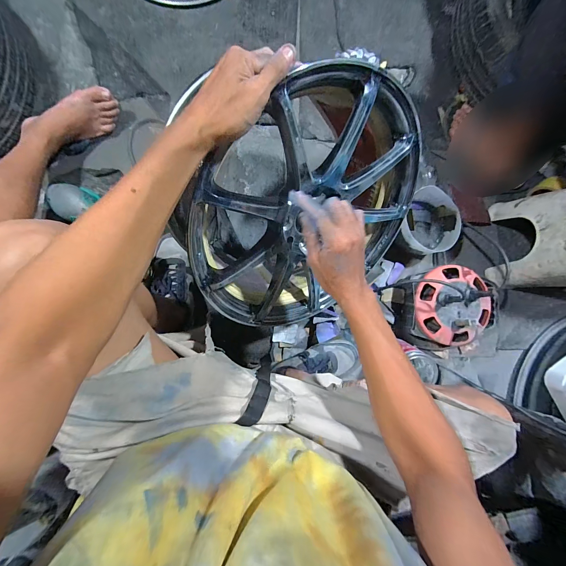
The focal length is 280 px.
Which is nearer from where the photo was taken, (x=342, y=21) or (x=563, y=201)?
(x=563, y=201)

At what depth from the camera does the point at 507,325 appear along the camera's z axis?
0.782 meters

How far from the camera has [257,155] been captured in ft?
2.417

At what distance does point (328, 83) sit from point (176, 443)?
454mm

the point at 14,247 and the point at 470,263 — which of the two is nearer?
the point at 14,247

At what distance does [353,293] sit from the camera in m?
0.376

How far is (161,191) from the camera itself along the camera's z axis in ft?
0.824

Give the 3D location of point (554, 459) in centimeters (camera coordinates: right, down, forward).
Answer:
(44.8, 29.1, 45.5)

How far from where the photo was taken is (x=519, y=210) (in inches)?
27.89

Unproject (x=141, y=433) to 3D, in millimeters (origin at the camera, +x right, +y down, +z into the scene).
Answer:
(-174, 184, 339)

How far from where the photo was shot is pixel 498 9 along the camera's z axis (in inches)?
24.98

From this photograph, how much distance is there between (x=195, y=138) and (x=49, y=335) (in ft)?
0.676

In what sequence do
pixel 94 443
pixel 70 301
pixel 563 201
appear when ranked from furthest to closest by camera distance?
1. pixel 563 201
2. pixel 94 443
3. pixel 70 301

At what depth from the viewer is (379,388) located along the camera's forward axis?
0.356m

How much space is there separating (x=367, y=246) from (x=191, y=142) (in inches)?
17.54

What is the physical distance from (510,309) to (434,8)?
34.57 inches

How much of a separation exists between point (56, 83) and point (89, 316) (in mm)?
860

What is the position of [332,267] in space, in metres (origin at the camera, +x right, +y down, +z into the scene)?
(0.066, -0.021, 0.370)

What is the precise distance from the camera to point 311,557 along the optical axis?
215 millimetres

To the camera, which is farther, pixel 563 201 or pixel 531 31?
pixel 563 201

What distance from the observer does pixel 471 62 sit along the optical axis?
2.342ft

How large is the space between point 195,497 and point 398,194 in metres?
0.556

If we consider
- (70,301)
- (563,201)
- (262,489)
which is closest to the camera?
(70,301)
